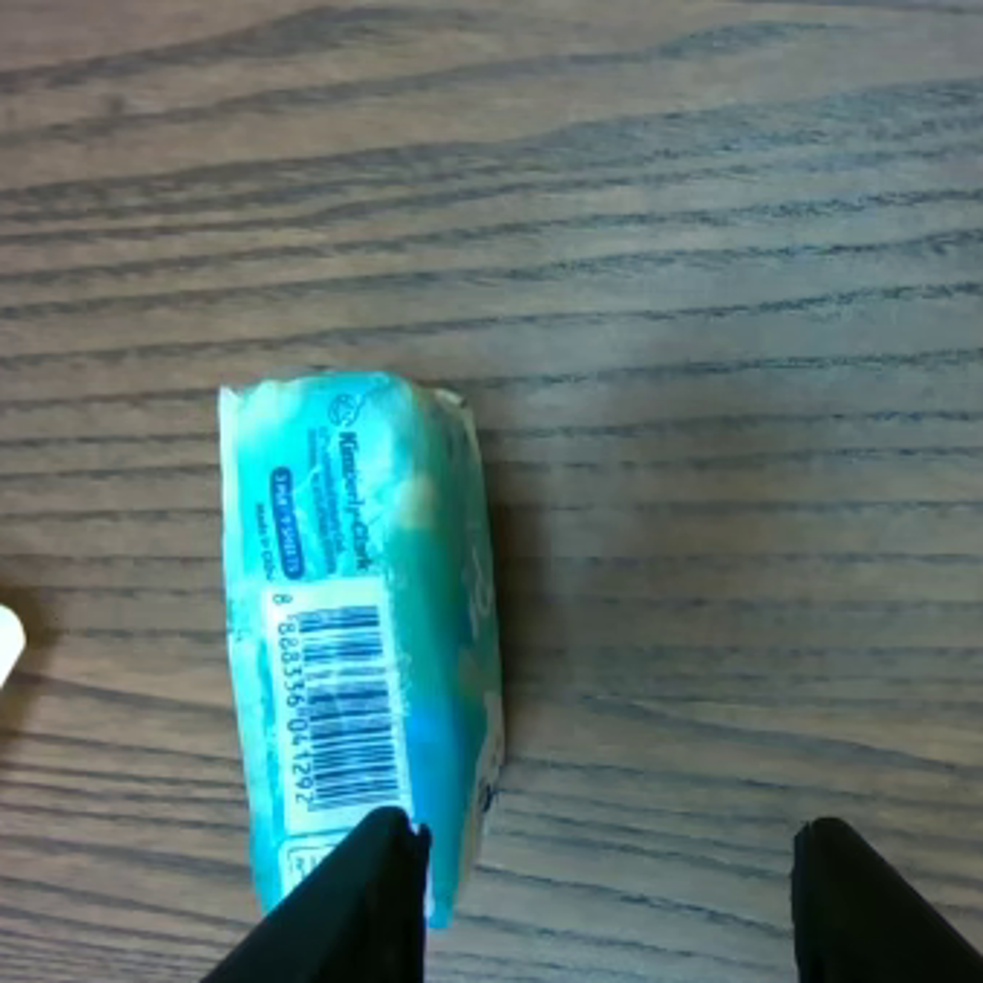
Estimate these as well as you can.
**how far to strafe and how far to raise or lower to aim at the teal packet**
left: 1.4 in / up: 0.9 in

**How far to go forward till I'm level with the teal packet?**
1.5 in

